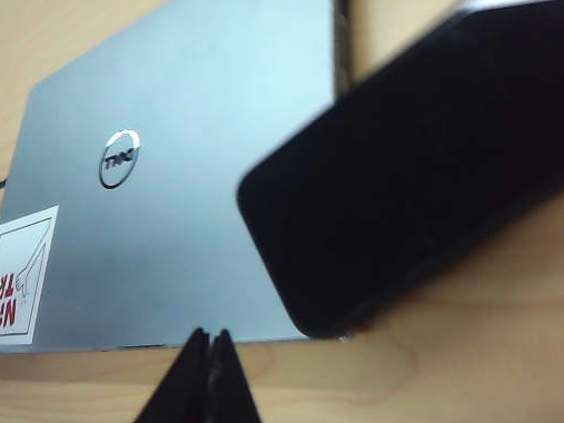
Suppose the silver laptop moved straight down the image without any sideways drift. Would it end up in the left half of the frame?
Yes.
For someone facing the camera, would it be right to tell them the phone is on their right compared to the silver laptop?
No.
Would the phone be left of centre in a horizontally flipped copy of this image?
Yes.
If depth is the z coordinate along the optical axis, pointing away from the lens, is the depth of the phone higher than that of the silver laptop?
No.
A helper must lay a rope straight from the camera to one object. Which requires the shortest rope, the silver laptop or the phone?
The phone.
